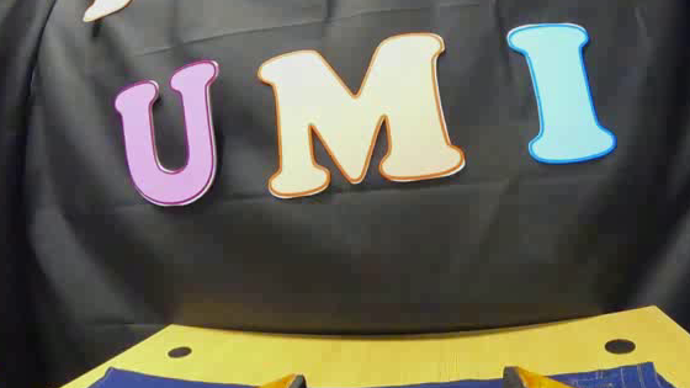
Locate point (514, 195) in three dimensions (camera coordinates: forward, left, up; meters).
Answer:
(0.598, -0.273, -0.001)

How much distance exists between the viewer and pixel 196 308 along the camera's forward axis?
76.3 cm

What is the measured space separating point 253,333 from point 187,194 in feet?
1.130

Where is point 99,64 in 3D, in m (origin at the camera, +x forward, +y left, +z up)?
(0.765, 0.599, 0.346)

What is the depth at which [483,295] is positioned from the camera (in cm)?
63.2

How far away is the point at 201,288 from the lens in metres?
0.752

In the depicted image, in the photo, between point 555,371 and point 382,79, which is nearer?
point 555,371

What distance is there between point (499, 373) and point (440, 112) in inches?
18.67

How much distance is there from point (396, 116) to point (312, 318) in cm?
44.3

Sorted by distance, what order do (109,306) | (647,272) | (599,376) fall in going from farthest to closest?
(109,306), (647,272), (599,376)

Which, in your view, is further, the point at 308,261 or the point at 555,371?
the point at 308,261

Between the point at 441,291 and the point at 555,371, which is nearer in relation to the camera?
the point at 555,371

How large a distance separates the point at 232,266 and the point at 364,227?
27.6cm

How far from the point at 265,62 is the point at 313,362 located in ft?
1.999

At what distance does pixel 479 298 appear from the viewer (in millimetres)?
634

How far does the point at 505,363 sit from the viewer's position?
517 mm

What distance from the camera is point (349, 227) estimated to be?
0.667 m

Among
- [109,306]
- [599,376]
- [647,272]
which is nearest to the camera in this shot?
[599,376]

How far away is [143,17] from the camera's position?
741mm

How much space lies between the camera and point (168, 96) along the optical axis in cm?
72.1

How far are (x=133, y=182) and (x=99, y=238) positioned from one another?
0.170 m

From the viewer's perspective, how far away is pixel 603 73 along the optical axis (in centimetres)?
53.6

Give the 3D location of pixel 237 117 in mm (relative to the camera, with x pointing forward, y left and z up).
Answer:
(697, 201, 158)
